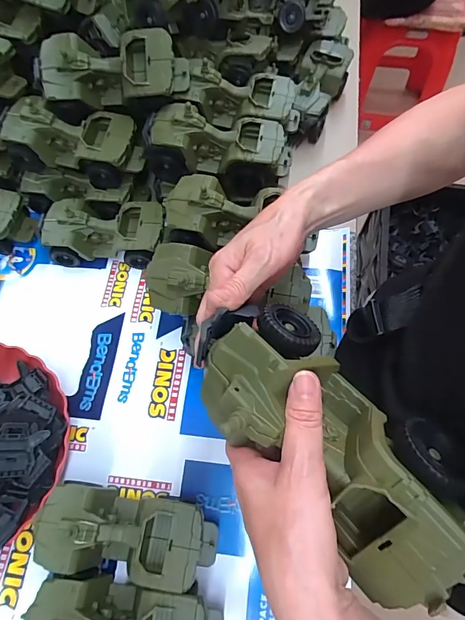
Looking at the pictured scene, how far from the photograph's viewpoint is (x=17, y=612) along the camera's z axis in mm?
416

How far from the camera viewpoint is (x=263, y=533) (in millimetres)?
197

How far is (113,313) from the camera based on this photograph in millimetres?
555

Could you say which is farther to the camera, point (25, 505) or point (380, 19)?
point (380, 19)

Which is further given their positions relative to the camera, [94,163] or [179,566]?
[94,163]

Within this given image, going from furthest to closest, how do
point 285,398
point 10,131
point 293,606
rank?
point 10,131 → point 285,398 → point 293,606

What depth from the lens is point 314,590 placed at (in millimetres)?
178

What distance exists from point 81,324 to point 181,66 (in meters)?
0.38

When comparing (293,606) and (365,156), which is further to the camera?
(365,156)

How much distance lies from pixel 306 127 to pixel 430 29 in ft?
2.91

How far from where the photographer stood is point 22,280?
57.9 cm

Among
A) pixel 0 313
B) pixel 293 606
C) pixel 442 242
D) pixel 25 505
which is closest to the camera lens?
pixel 293 606

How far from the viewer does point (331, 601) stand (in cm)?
17.6

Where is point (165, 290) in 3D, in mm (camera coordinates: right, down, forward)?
(-76, -22, 431)

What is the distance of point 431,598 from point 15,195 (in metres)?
0.64

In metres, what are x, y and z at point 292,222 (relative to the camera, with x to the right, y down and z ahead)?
(0.045, -0.067, 0.288)

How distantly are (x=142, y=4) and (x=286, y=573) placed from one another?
0.60 m

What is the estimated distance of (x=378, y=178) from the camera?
320mm

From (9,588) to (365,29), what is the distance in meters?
1.49

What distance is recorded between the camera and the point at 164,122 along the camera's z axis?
0.49m

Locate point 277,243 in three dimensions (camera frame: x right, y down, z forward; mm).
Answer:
(33, -49, 277)

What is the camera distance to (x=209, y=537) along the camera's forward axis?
0.41 m

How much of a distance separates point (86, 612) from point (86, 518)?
82mm
